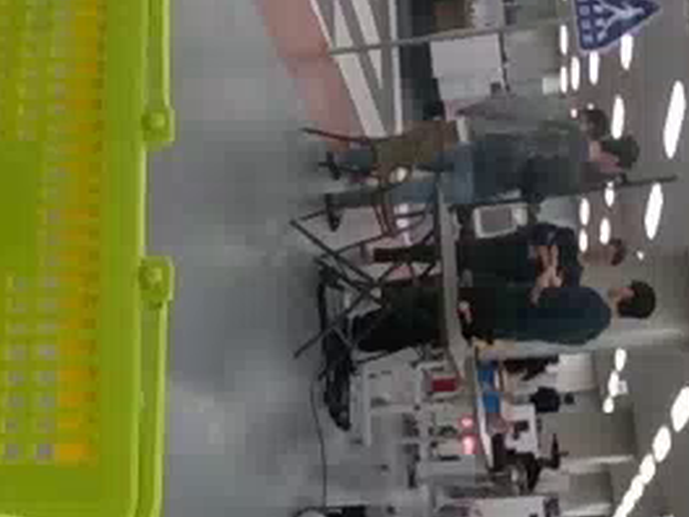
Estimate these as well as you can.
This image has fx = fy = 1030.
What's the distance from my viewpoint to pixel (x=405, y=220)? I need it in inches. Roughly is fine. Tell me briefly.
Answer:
I'd say 238in.
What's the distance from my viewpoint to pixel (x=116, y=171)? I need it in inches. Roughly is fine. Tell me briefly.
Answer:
I'd estimate 21in.
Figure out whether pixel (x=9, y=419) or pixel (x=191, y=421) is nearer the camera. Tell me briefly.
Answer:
Should be pixel (x=9, y=419).
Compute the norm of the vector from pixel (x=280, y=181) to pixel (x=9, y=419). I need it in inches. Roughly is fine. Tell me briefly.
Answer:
Estimated: 177in.
